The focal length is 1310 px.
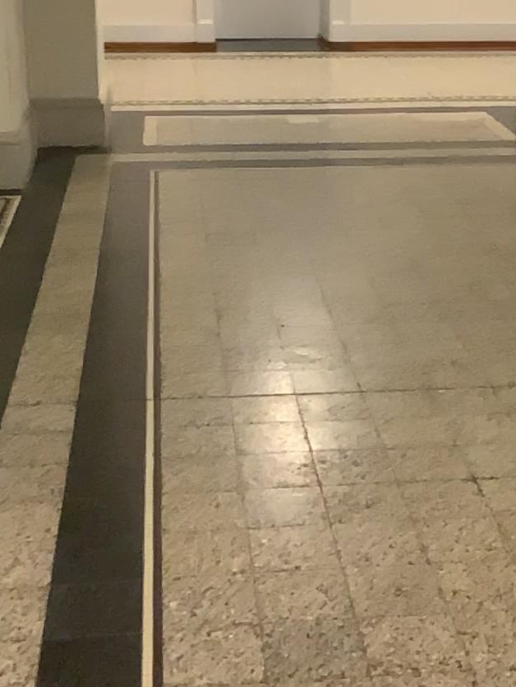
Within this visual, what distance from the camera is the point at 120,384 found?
398cm

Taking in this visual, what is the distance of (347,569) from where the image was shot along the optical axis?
117 inches

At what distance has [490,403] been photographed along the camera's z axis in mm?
3848

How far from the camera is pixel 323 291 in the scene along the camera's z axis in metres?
4.81

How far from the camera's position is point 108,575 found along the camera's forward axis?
2.97 m

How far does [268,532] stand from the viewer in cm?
313

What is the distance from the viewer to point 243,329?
4446 mm

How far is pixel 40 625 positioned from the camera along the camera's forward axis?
9.14 feet
